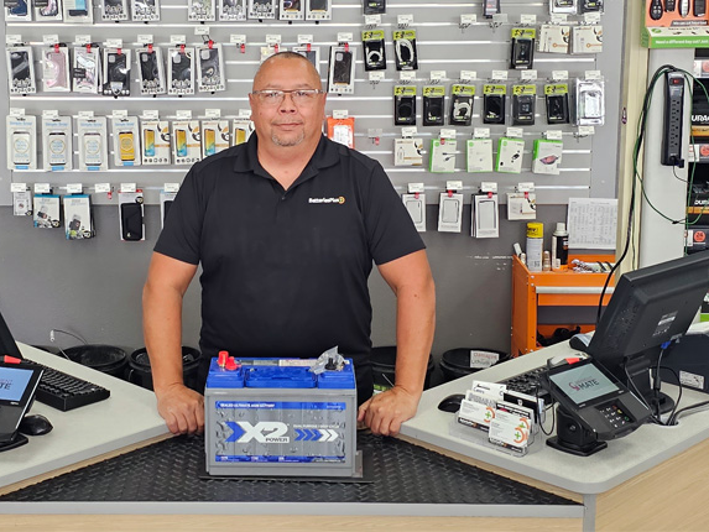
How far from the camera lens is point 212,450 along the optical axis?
236 centimetres

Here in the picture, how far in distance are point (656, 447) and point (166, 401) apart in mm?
1308

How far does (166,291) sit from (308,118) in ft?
2.27

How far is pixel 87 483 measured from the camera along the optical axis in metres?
2.35

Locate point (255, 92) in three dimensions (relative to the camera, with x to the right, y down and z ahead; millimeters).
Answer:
(-304, -533, 2943)

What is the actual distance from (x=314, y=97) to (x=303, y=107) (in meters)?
0.05

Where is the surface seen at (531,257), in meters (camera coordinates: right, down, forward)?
(0.89, -0.04, 4.93)

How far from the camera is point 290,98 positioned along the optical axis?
2.90 m

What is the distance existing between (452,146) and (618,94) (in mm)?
875

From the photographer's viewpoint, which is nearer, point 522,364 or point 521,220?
point 522,364

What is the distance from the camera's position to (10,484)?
229 centimetres

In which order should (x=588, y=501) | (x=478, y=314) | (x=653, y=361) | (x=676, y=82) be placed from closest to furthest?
(x=588, y=501) → (x=653, y=361) → (x=676, y=82) → (x=478, y=314)

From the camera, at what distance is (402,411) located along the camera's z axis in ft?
8.73

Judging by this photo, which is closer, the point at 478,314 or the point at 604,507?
the point at 604,507

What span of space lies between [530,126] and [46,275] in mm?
2611

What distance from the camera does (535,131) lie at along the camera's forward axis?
4.93 meters

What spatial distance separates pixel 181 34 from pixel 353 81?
2.91ft

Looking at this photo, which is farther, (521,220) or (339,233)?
(521,220)

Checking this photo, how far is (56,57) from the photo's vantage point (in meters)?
4.70

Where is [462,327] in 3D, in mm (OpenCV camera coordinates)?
(567, 324, 5137)

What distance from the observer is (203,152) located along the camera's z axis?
15.8ft

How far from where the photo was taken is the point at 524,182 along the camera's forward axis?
4.96m

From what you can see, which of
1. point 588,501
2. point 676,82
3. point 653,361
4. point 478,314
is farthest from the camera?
point 478,314
